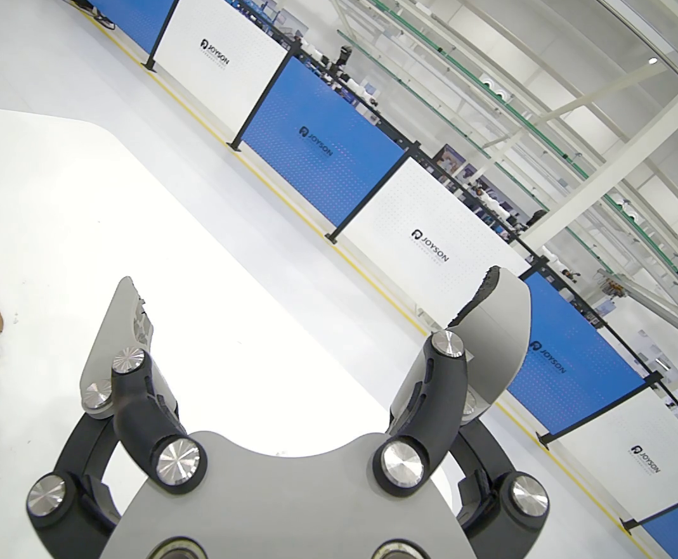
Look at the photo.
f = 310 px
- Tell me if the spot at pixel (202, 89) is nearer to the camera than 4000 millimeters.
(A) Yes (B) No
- A
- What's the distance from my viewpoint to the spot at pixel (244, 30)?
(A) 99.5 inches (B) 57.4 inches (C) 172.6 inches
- A
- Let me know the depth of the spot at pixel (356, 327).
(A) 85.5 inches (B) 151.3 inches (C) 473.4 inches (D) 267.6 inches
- A
